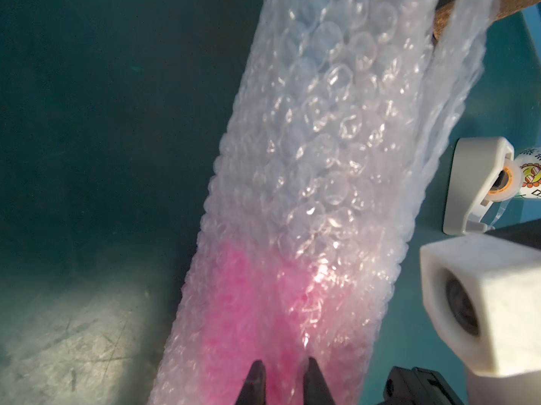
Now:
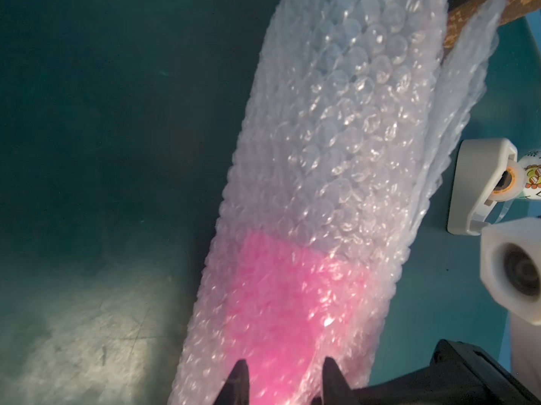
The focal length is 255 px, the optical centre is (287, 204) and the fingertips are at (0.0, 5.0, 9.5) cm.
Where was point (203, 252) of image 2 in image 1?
[185, 265]
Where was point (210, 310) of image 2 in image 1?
[188, 331]
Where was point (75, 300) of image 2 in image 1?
[38, 322]
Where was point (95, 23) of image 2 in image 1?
[53, 10]
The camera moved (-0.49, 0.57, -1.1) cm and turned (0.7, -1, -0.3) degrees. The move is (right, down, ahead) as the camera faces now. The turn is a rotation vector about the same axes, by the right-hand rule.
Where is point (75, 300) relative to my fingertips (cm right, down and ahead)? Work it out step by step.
Same point in image 1: (38, 322)
Lens distortion: small
Without the rotation = (38, 322) rotated by (-0.7, 1, 0.3) degrees = (45, 323)
Shift in x = 45 − 75 = -30 px
Pixels from centre = 45 − 287 = -242 px
Depth = (focal length × move right − pixels from centre × move ahead) ÷ shift = (255 × (-0.49) − (-242) × (-1.1)) ÷ (-30) = (-124.95 − 266.2) ÷ (-30) = -391.15 ÷ (-30) = 13.0 cm
Right of the camera ≈ -10.8 cm
Down from the camera ≈ 4.6 cm
Offset = (right, down, depth) − fingertips = (-10.8, 4.6, 13.0) − (0.0, 5.0, 9.5) = (-10.8, -0.4, 3.5) cm
Is that point where the fingertips would close? no
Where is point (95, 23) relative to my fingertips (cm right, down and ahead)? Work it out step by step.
Same point in image 1: (53, 10)
Lens distortion: small
Without the rotation = (53, 10) rotated by (-0.7, 1, 0.3) degrees = (64, 17)
Shift in x = 64 − 95 = -31 px
Pixels from centre = 64 − 287 = -223 px
Depth = (focal length × move right − pixels from centre × move ahead) ÷ shift = (255 × (-0.49) − (-223) × (-1.1)) ÷ (-31) = (-124.95 − 245.3) ÷ (-31) = -370.25 ÷ (-31) = 11.9 cm
Right of the camera ≈ -9.0 cm
Down from the camera ≈ -7.9 cm
Offset = (right, down, depth) − fingertips = (-9.0, -7.9, 11.9) − (0.0, 5.0, 9.5) = (-9.0, -12.9, 2.4) cm
Is that point where the fingertips would close? no
